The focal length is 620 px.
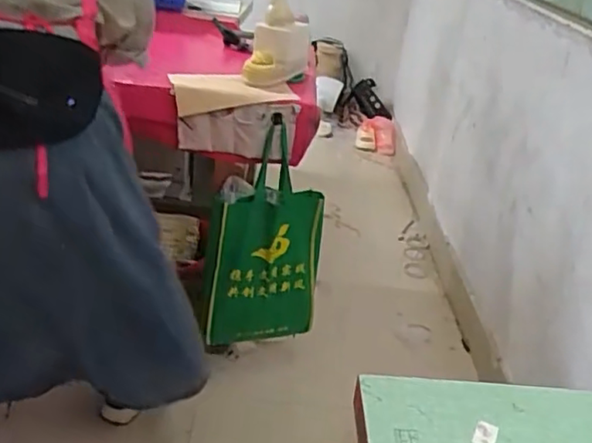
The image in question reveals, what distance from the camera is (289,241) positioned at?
1496mm

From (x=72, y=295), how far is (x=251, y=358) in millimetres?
763

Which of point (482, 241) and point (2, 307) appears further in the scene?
point (482, 241)

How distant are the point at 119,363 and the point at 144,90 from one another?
2.008ft

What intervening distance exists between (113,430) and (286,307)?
52.9 cm

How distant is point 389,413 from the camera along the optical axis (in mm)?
599

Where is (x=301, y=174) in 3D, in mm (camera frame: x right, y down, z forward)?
(23, -215, 2777)

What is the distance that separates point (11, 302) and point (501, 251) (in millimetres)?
1301

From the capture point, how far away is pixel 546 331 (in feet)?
4.867

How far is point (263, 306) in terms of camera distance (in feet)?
5.218

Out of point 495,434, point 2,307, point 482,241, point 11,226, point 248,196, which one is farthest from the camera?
point 482,241

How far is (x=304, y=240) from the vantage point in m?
1.533

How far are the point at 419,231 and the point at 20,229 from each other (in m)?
1.748

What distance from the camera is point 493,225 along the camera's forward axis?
6.225ft

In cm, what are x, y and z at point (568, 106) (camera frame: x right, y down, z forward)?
(65.3, -27.5, 147.5)

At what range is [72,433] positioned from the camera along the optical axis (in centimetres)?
151.9

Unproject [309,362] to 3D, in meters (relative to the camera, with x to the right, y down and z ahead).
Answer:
(0.039, 0.409, 1.785)

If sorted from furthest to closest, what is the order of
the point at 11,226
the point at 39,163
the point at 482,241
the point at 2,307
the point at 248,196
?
the point at 482,241, the point at 248,196, the point at 2,307, the point at 11,226, the point at 39,163

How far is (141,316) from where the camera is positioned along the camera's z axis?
1133mm

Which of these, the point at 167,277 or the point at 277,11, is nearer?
the point at 167,277

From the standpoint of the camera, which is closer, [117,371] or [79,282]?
[79,282]

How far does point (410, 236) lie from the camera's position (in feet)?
8.152

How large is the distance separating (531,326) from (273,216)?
2.335ft
